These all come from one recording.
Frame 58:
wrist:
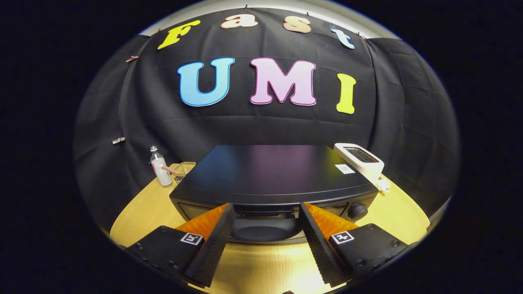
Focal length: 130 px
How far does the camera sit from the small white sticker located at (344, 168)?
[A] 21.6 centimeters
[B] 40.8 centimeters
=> A
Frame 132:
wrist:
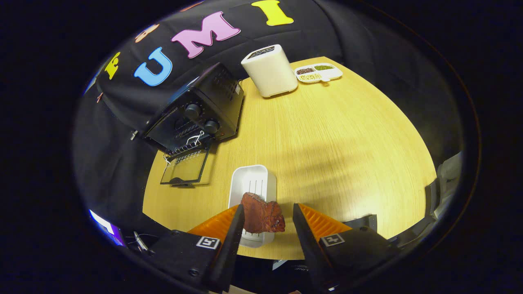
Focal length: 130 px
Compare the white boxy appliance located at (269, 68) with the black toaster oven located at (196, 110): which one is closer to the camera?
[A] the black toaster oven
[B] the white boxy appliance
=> A
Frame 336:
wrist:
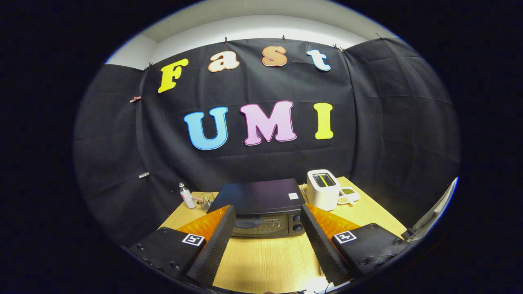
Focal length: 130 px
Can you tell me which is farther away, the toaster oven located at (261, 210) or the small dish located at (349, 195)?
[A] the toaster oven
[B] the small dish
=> B
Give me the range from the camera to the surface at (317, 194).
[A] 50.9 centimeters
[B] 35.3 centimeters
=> A
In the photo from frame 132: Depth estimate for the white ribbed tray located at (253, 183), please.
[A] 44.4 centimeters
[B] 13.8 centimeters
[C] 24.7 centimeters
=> C
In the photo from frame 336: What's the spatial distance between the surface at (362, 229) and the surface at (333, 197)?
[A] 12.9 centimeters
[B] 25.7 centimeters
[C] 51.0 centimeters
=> C
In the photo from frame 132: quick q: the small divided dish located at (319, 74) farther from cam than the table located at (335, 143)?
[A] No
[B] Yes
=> B
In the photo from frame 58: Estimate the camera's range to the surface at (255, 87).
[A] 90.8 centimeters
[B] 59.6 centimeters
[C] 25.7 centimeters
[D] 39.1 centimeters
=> B
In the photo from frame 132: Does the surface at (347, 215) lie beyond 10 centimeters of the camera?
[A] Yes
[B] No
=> A
